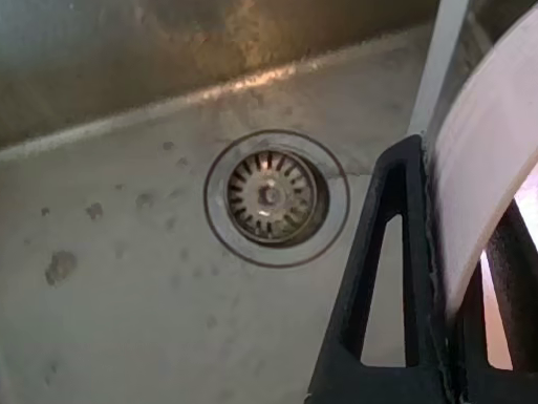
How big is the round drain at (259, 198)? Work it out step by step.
Physical size ≈ 11.9 cm
Edge pixels: (206, 198), (348, 198)
Size in the image = 348 - 206 = 142 px
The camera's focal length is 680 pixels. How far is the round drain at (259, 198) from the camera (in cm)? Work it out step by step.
Distance = focal length × physical size / size in the image = 680 × 11.9 / 142 = 57.0 cm
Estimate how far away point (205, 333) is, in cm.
52.5
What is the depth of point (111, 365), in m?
0.51
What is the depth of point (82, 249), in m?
0.54
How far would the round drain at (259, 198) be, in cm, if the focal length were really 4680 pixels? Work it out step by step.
Distance = focal length × physical size / size in the image = 4680 × 11.9 / 142 = 392.2 cm
